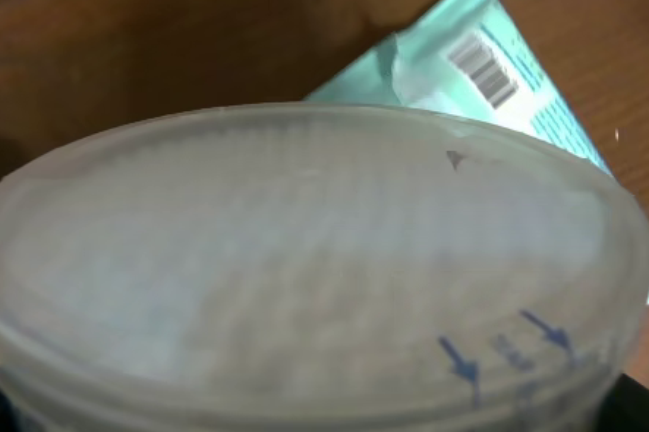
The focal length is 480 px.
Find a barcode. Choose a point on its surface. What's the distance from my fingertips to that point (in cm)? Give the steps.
Where the fingertips would meet: pixel (309, 337), depth ≈ 9.5 cm
Barcode: pixel (475, 59), depth ≈ 15.4 cm
Forward = object depth - fingertip depth = 15.4 - 9.5 = 5.9 cm
Right of the fingertips ≈ 5.3 cm
Down from the fingertips ≈ -6.9 cm
Straight-line distance = √(forward² + right² + down²) = √(5.9² + 5.3² + (-6.9)²) = 10.5 cm
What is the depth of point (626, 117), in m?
0.18
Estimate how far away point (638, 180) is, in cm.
18.2
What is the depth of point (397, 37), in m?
0.16
